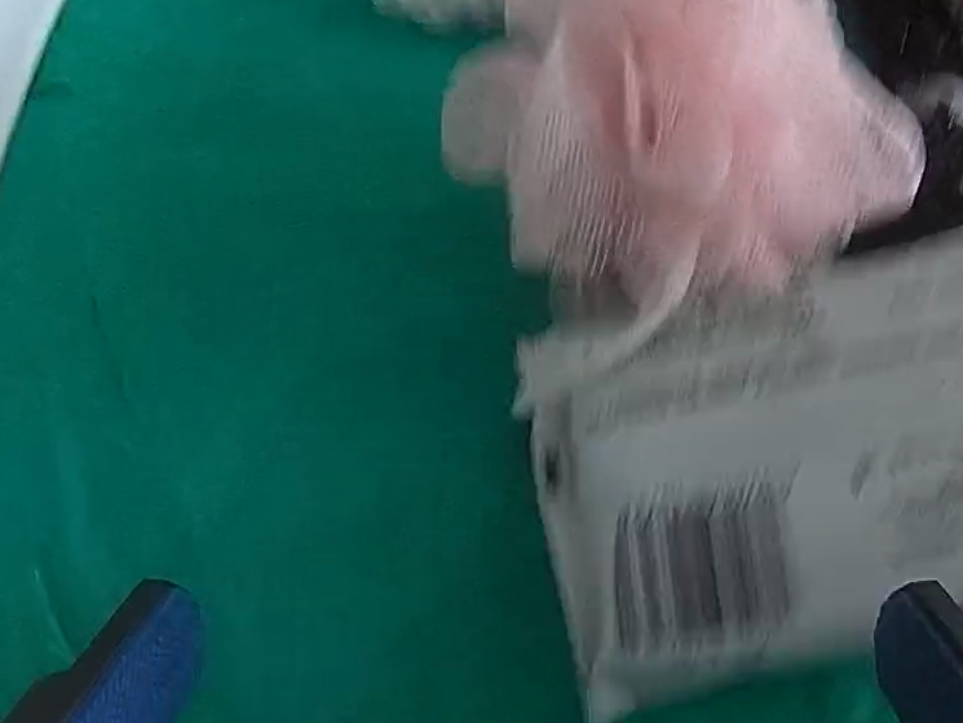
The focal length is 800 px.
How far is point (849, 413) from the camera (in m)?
0.140
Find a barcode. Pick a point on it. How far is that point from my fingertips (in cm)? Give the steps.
Where the fingertips would meet: at (534, 562), depth ≈ 13.1 cm
Barcode: at (699, 568), depth ≈ 14.1 cm
Ahead = object depth - fingertip depth = 14.1 - 13.1 = 1.0 cm
Right of the fingertips ≈ 3.0 cm
Down from the fingertips ≈ 0.4 cm
Total distance = sqrt(ahead^2 + right^2 + down^2) = sqrt(1.0^2 + 3.0^2 + 0.4^2) = 3.2 cm
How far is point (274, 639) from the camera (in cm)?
14.3
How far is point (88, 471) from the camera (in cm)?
15.8
